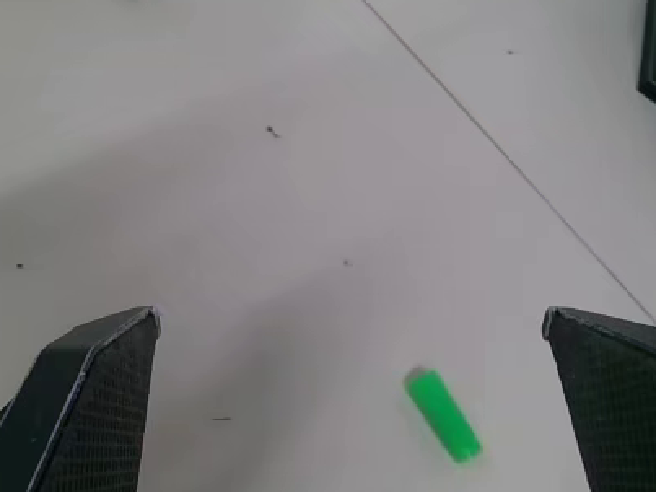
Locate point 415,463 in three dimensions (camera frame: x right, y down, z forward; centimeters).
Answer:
(2.7, 6.8, 20.1)

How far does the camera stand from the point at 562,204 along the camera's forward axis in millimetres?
330

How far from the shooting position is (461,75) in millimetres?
342

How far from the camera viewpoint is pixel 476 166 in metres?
0.311

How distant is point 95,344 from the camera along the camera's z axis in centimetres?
7.4

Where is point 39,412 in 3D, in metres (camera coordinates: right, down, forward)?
(-0.030, 0.017, 0.062)

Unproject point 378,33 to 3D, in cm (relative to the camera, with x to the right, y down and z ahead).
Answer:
(2.4, -10.4, 32.6)

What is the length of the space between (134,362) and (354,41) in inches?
10.11

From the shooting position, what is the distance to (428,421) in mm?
212

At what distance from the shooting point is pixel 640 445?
78 millimetres

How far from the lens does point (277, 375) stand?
0.639 ft

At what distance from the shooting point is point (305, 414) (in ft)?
0.631

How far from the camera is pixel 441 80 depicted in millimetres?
331
